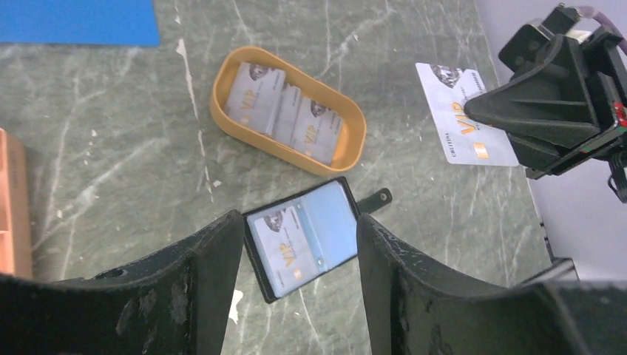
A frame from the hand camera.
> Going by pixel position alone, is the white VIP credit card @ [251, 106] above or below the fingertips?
above
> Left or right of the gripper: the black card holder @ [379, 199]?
right
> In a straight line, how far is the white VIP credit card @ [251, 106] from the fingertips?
9.8 inches
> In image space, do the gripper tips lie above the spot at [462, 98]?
no
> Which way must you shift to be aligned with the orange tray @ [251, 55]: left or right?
left
